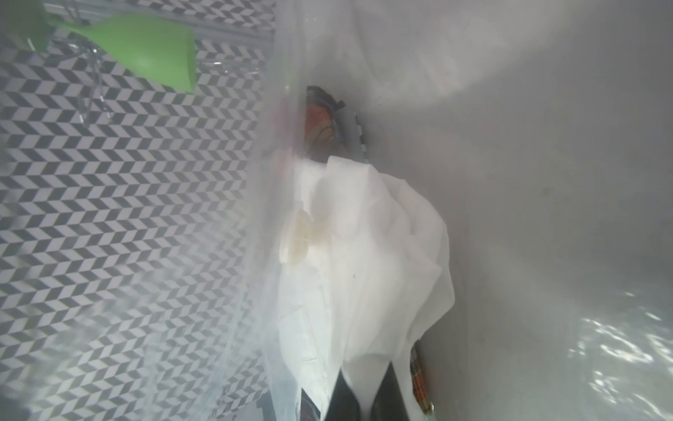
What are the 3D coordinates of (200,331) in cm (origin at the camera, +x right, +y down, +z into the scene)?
(-32.7, 25.8, 55.5)

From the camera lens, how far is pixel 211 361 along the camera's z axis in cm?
57.0

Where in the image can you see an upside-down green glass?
(145, 47)

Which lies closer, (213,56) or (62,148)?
(62,148)

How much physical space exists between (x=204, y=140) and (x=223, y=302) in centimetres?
35.9

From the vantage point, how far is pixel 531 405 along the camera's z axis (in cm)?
11.7

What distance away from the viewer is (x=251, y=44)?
58.0cm

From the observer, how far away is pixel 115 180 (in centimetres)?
45.8

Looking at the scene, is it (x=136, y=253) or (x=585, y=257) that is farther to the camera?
(x=136, y=253)

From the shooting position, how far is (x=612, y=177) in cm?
8.2

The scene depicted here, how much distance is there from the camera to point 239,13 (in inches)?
22.09

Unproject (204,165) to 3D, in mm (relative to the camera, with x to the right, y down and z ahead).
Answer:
(-305, -103, 535)

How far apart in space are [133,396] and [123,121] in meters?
0.526

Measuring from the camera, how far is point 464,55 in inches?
4.82

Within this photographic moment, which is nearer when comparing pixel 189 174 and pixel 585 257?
pixel 585 257

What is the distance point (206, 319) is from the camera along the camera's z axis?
0.560 meters

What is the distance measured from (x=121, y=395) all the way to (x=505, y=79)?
76.4cm

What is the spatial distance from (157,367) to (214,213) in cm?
33.5

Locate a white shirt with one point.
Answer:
(382, 255)
